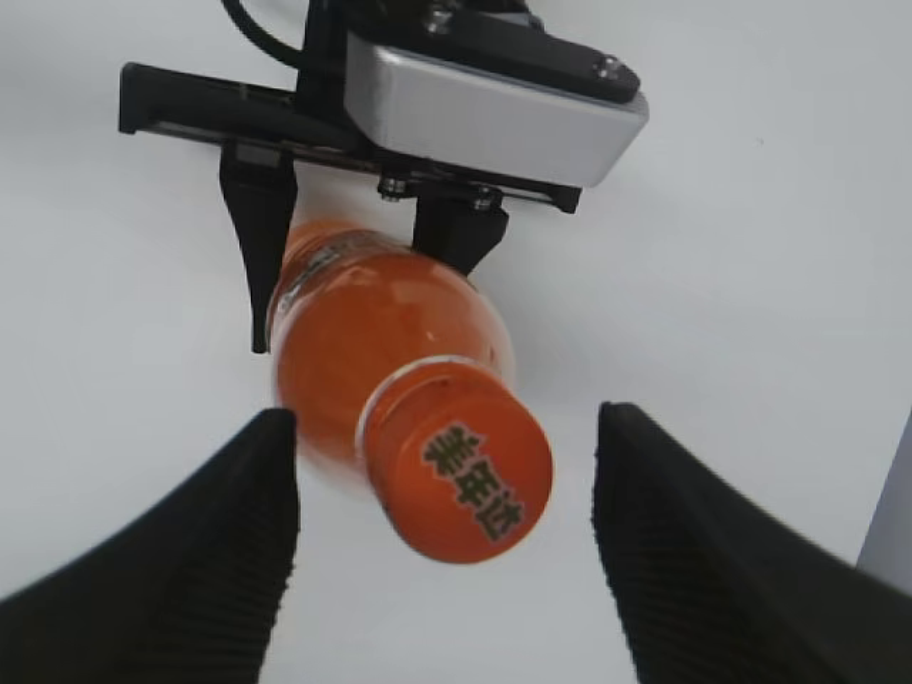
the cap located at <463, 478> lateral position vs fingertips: 0.2 cm to the right
